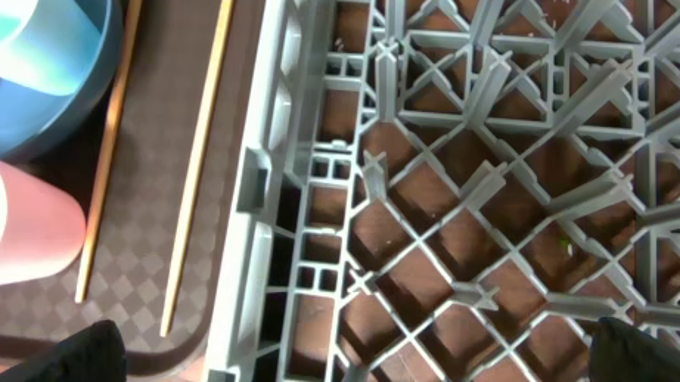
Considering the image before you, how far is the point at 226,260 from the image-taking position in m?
0.20

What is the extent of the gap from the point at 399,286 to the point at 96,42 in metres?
0.25

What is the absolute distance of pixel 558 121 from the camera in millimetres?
278

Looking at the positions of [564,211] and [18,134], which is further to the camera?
[18,134]

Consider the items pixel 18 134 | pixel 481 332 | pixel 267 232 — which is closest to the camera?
pixel 267 232

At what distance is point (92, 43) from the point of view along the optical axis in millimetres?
314

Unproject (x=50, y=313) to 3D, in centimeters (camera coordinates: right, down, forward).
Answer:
(-18.5, 7.8, 30.7)

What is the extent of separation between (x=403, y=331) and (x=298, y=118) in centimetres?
13.2

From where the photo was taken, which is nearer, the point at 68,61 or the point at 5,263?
the point at 5,263

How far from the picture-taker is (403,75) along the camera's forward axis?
302mm

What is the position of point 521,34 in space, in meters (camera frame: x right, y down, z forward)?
(0.118, -0.101, 0.306)

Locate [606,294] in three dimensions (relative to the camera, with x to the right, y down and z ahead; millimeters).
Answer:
(154, 59, 273)

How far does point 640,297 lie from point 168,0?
0.36m

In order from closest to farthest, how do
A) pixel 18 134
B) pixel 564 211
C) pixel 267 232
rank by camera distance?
1. pixel 267 232
2. pixel 564 211
3. pixel 18 134

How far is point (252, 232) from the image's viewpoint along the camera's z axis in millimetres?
213

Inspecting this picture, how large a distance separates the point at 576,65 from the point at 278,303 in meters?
0.23

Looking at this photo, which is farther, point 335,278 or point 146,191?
point 146,191

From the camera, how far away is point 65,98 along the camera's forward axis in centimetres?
33.3

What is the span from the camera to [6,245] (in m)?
0.23

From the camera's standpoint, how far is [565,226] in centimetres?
27.7

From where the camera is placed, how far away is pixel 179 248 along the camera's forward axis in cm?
30.3

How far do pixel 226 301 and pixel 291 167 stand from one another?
0.08m
